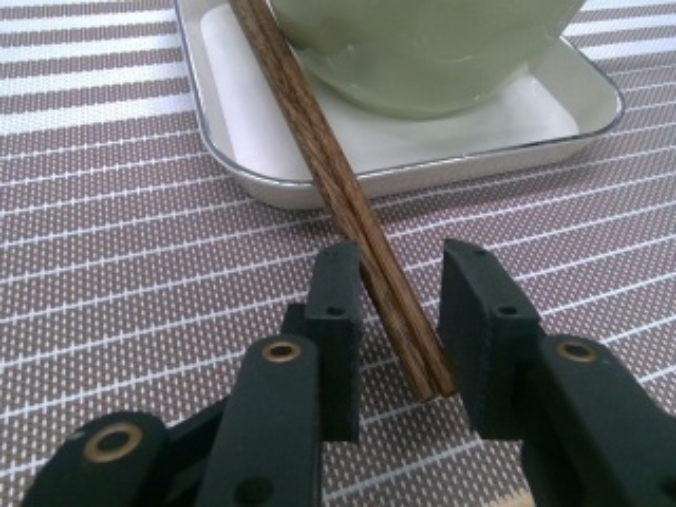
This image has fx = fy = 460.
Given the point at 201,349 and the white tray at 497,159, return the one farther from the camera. the white tray at 497,159
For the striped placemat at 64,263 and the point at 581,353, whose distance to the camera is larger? the striped placemat at 64,263
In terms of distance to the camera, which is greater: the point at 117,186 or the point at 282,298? the point at 117,186
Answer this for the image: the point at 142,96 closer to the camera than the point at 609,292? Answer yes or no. no
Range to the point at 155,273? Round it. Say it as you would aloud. five inches
